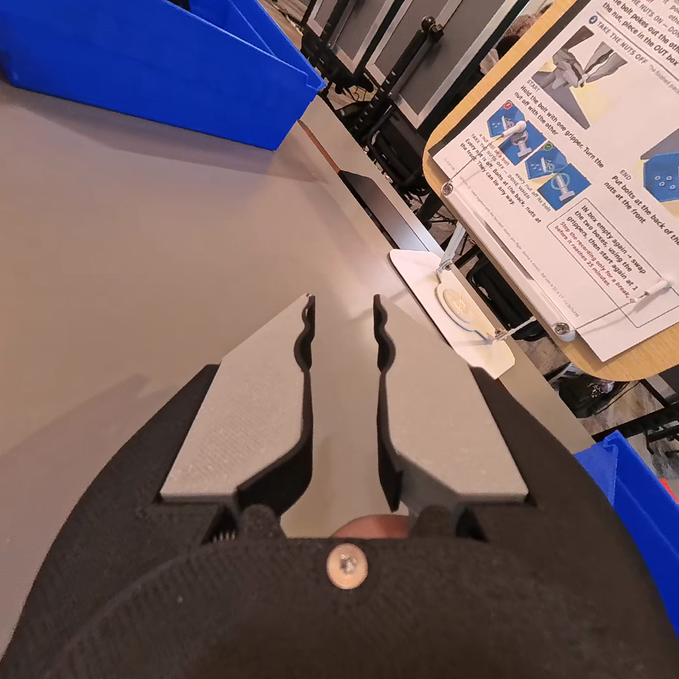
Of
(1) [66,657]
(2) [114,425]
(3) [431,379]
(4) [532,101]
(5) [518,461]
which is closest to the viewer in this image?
(1) [66,657]

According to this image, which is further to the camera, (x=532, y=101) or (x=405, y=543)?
(x=532, y=101)

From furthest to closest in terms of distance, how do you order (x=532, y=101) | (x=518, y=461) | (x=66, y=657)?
(x=532, y=101)
(x=518, y=461)
(x=66, y=657)

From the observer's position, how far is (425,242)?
606mm

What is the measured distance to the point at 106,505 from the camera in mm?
63

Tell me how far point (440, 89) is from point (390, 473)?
926 millimetres

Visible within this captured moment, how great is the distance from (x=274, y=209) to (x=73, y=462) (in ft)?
0.970

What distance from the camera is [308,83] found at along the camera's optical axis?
0.405 metres

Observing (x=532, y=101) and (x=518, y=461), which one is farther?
(x=532, y=101)

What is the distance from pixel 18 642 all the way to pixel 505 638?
63 millimetres

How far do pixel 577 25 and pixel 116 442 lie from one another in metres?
0.504

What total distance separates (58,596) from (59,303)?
191 millimetres

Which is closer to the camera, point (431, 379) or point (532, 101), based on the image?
point (431, 379)

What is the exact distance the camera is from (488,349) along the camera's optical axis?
0.495 meters

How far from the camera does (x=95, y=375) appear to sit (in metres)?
0.184

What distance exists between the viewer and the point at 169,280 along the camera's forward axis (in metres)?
0.244

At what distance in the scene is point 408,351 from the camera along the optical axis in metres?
0.100

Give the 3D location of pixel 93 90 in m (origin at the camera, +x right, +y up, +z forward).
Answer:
(-0.203, 0.207, 0.283)

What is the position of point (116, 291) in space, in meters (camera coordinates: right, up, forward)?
(-0.138, 0.031, 0.217)

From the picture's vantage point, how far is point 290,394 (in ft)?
0.281

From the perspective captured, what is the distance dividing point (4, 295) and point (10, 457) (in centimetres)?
8.6

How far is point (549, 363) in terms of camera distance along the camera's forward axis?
3033mm

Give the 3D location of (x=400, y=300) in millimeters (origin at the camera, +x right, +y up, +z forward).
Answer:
(79, 50, 429)
